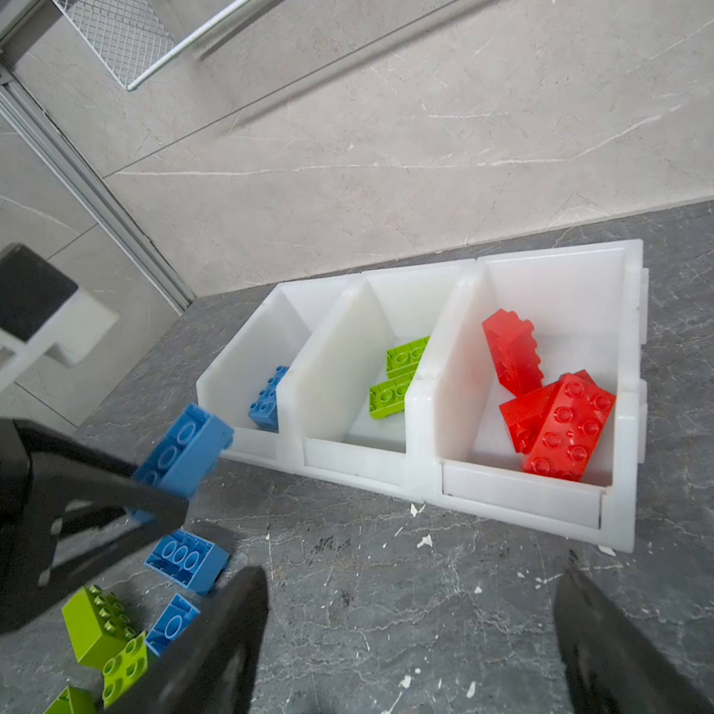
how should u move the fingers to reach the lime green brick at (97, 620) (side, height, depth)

0.230 m left, 0.209 m down, 0.122 m forward

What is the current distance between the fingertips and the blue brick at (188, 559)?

0.297 m

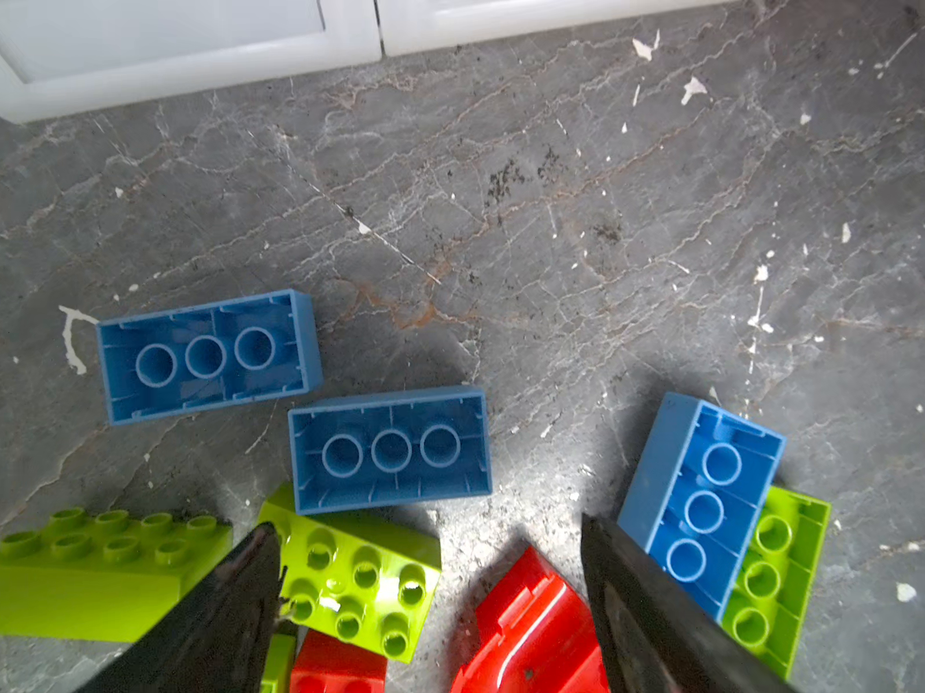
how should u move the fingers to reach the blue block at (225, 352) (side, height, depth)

0.067 m left, 0.024 m up, 0.049 m forward

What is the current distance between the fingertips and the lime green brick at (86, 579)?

0.107 m

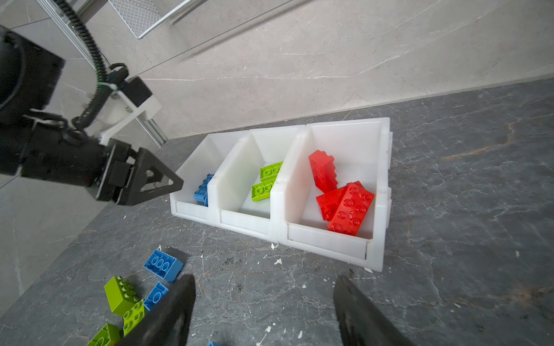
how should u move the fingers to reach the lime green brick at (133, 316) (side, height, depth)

0.184 m left, 0.207 m down, 0.100 m forward

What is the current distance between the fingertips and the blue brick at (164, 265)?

0.293 m

